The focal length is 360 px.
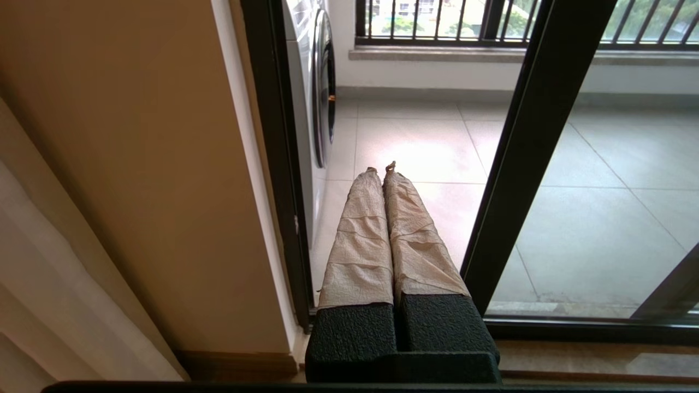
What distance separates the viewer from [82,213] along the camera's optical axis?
635mm

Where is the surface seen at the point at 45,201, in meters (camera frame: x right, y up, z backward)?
(-0.456, -0.003, -0.524)

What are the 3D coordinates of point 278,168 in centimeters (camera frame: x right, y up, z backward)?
(-13.0, 5.6, -63.9)

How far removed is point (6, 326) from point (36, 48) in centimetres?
41.0

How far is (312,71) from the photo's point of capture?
96.8cm

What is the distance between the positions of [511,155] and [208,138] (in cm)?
48.6

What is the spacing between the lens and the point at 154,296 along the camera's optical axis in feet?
2.57

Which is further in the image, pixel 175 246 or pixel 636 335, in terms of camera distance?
pixel 636 335

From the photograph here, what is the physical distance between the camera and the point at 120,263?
0.72 metres

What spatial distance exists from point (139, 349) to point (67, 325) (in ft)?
0.58

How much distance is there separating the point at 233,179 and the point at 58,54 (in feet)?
0.86

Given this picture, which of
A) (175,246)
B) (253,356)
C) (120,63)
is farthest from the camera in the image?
(253,356)

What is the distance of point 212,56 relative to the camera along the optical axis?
16.85 inches

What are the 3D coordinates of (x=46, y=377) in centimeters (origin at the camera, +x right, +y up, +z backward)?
(-51.9, -30.2, -59.7)

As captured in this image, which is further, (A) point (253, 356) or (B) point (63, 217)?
(A) point (253, 356)

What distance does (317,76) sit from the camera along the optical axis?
3.385 feet

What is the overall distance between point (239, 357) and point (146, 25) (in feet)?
2.67

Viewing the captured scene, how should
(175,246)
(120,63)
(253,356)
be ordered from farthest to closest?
(253,356)
(175,246)
(120,63)

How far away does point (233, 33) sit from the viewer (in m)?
0.47

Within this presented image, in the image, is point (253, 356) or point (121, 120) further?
point (253, 356)

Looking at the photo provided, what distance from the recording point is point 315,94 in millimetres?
1030

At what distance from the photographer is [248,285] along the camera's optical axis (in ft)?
2.38

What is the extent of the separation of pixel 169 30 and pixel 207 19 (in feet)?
0.16
